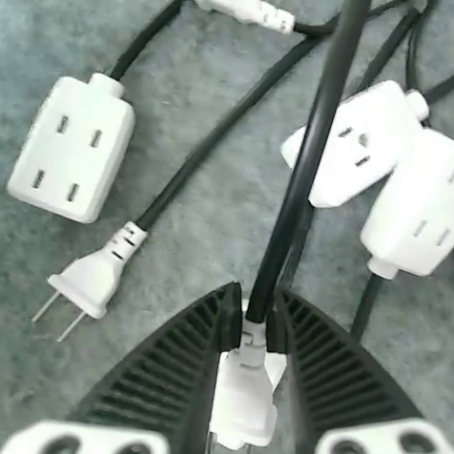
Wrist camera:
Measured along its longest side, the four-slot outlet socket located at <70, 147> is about 5.6 cm.
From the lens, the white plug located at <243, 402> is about 13.0 cm away.
